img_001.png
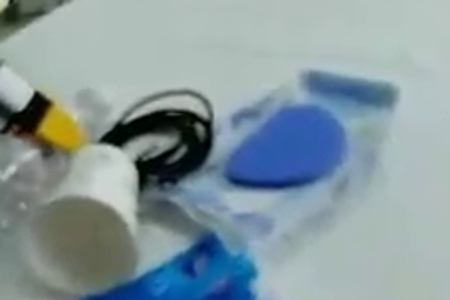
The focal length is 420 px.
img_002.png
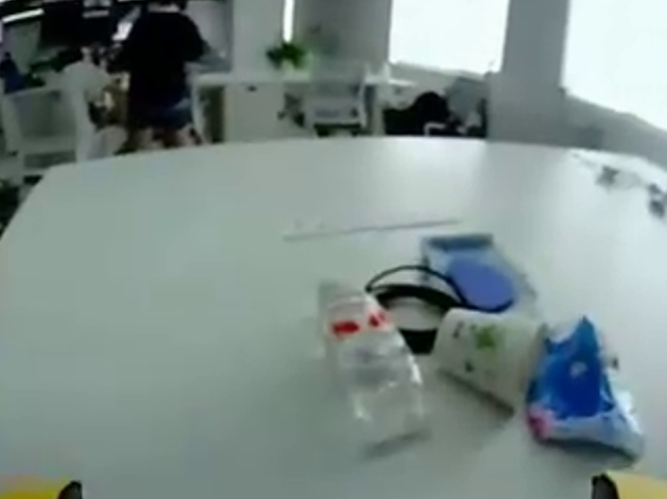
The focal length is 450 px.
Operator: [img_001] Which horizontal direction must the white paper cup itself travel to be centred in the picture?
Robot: Right.
